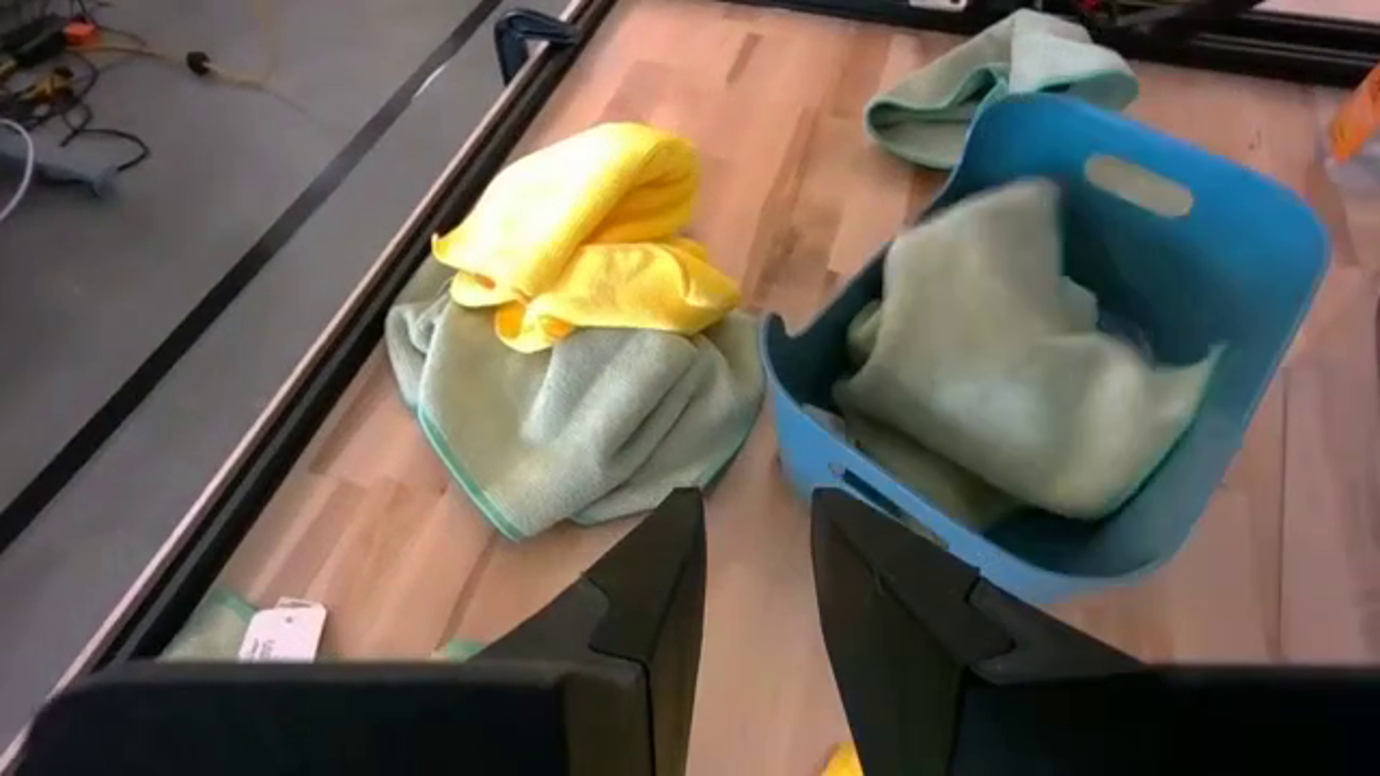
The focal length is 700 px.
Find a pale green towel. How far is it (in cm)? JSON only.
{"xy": [995, 380], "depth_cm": 34.5}
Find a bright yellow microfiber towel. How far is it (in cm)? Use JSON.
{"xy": [568, 251], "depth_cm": 37.0}
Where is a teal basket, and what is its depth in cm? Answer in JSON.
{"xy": [1195, 240], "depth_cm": 39.3}
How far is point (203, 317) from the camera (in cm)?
167.1
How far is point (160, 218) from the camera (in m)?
1.87
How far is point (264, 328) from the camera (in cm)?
164.0
